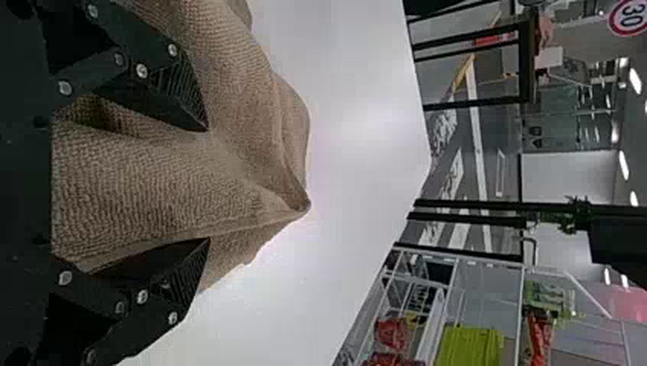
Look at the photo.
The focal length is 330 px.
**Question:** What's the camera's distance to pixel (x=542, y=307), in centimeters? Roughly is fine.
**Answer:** I'd say 134 cm.

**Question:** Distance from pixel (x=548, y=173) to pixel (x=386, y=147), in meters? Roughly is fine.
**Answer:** Approximately 10.94 m.

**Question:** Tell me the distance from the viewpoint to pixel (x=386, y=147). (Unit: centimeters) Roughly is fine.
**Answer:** 50 cm.

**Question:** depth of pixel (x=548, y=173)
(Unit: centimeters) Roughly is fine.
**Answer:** The depth is 947 cm.

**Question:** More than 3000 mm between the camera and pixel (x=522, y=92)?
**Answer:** no

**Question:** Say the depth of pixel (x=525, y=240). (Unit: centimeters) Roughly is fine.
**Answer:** That's 851 cm.

